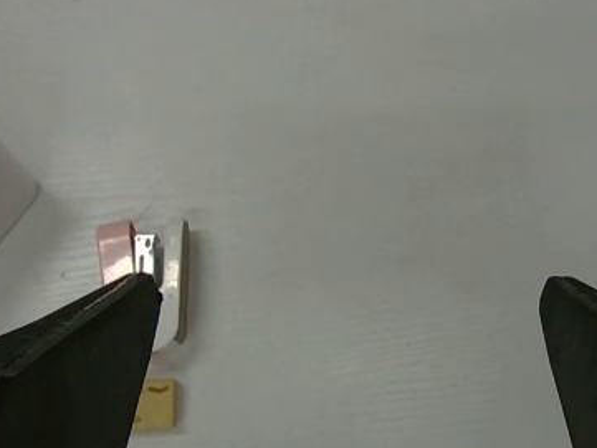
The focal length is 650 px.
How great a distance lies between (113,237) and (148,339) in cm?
17.2

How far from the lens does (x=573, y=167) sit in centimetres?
35.6

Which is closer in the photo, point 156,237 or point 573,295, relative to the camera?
point 573,295

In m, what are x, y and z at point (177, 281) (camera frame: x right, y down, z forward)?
(-0.055, 0.026, 0.304)

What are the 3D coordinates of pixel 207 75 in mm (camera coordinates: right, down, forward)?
(-50, -82, 361)

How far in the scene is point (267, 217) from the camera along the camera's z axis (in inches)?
13.39

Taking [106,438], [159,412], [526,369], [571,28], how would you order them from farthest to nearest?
[571,28] → [526,369] → [159,412] → [106,438]

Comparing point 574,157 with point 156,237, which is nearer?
point 156,237

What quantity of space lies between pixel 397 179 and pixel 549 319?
21.4 centimetres

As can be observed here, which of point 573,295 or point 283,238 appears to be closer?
point 573,295

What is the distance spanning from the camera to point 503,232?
1.127ft

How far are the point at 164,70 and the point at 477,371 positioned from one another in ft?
0.754

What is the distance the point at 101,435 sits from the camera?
0.403 feet

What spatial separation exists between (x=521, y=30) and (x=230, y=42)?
0.174 m

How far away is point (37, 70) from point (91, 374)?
0.929ft

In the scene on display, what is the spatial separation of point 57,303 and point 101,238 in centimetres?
4.1

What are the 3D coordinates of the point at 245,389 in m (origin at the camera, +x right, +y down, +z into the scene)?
(-0.025, 0.078, 0.316)

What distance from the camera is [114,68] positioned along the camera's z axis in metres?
0.360

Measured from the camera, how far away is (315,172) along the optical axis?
348 mm

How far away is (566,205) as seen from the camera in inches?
13.76

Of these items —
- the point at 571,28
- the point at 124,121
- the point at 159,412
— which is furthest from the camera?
the point at 571,28

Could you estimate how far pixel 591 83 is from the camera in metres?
0.372

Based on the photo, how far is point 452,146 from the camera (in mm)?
356
